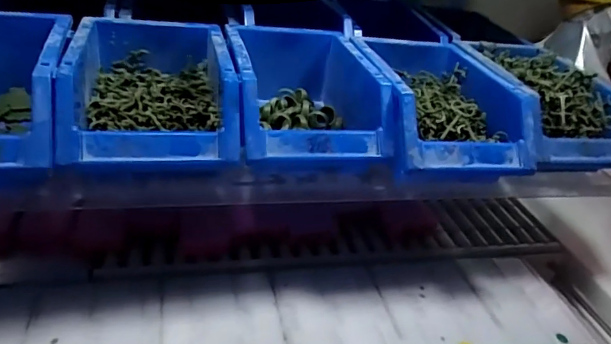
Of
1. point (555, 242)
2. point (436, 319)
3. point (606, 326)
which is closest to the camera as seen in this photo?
point (436, 319)

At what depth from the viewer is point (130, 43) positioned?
17.21 inches

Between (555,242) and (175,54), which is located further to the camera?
(555,242)

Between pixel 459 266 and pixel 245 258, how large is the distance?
0.217 m

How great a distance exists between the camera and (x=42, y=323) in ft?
1.176

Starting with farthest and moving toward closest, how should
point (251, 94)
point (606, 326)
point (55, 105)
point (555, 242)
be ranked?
1. point (555, 242)
2. point (606, 326)
3. point (251, 94)
4. point (55, 105)

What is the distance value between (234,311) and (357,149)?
0.167 meters

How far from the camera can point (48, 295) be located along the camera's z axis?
0.382 m

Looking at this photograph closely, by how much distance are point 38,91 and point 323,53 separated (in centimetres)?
28.2

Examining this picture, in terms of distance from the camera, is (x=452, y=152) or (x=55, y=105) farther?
(x=452, y=152)

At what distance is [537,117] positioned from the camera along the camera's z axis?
0.414m

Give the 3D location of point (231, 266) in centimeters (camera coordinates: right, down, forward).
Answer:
(-6.9, 8.8, 44.5)

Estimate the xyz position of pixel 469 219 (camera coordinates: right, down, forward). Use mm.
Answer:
(196, 57, 566)

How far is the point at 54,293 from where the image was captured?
0.386 metres

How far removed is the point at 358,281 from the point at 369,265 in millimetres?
31

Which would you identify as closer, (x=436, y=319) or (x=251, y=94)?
(x=251, y=94)

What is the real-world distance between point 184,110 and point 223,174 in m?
0.064

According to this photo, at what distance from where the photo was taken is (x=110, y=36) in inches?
16.87

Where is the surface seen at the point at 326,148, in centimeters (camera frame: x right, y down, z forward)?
(1.6, -1.8, 37.0)

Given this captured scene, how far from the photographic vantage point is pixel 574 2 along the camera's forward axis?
643mm

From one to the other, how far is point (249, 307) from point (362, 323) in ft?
0.316

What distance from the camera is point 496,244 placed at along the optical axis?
1.736 feet

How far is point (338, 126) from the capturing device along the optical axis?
44.6 centimetres
